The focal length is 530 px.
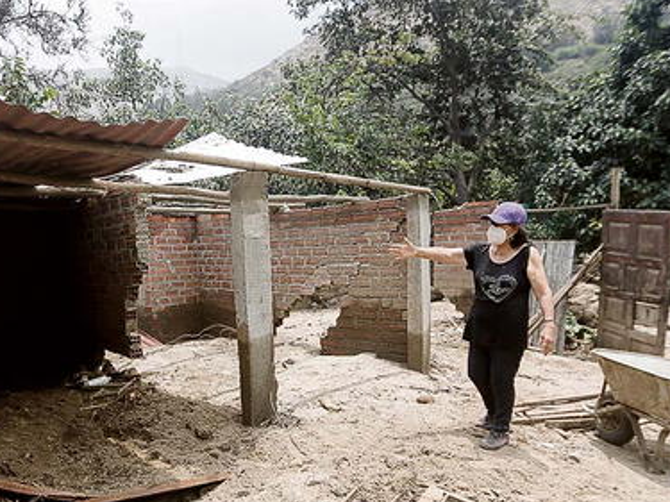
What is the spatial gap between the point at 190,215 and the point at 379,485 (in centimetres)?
632

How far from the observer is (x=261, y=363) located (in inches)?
170

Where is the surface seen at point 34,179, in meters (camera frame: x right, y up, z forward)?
(-2.24, 0.53, 3.78)

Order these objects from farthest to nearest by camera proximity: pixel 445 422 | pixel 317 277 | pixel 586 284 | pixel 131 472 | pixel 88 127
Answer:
pixel 586 284 > pixel 317 277 > pixel 445 422 > pixel 131 472 > pixel 88 127

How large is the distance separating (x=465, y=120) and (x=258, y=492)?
40.9 feet

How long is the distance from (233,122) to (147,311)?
965cm

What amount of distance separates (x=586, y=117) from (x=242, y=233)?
34.6 feet

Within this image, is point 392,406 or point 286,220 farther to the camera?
point 286,220

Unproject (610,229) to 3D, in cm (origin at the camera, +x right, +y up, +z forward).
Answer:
(361, 27, 739)

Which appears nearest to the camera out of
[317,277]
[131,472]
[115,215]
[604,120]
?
[131,472]

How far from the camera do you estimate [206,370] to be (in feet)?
20.0

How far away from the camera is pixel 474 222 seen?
23.4 feet

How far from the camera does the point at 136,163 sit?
396cm

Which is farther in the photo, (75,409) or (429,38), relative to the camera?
(429,38)

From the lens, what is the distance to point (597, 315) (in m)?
7.95

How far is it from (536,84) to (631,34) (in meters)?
2.05

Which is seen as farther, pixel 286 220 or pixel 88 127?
pixel 286 220

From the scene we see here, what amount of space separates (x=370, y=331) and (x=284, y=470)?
287 centimetres

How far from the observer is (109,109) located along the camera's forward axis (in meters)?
16.3

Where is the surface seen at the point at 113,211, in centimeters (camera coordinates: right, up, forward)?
(-236, 42, 545)

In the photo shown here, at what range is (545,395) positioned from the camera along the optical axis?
5.50 meters

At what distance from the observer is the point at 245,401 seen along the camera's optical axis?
429 cm

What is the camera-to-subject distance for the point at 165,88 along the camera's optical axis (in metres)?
17.6
